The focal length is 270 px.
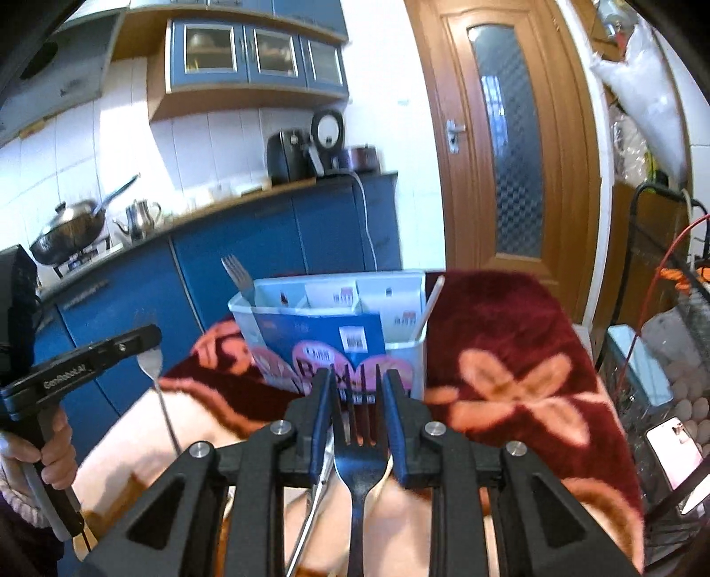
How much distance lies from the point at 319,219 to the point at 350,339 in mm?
927

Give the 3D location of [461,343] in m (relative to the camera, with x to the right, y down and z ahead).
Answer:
(0.128, 0.043, 0.311)

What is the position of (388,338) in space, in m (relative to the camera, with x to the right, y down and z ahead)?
(0.034, 0.032, 0.283)

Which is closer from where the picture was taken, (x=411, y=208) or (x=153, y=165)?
(x=153, y=165)

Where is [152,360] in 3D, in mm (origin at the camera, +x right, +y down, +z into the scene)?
(-163, 42, 171)

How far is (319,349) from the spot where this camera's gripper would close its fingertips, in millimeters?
108

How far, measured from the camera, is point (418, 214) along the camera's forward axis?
1479 mm

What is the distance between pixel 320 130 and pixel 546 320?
1.496 meters

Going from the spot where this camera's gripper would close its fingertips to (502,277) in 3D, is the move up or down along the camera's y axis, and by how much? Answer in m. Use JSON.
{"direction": "up", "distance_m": 0.093}

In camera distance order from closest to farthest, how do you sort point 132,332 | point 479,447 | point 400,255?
point 479,447 → point 132,332 → point 400,255

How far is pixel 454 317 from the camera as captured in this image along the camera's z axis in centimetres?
36.3

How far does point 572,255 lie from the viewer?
1032mm

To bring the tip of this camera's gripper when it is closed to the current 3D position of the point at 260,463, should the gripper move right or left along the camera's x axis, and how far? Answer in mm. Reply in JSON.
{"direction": "left", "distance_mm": 27}

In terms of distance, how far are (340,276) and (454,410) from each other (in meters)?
0.170

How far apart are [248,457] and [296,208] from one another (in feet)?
3.239

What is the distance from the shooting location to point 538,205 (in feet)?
3.436

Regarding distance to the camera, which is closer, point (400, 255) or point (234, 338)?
point (234, 338)

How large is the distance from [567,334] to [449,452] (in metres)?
0.321

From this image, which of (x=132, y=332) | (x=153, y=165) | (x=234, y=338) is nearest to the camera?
(x=132, y=332)

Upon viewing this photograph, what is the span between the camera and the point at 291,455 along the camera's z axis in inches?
2.75

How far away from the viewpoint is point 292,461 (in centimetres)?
6.7

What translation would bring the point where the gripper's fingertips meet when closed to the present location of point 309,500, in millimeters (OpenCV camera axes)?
(-35, 107, 34)

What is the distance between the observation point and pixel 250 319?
0.248 m

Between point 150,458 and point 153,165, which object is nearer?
point 150,458

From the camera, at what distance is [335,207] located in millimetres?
1110

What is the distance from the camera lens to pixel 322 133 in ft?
4.329

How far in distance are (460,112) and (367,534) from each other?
1.520 metres
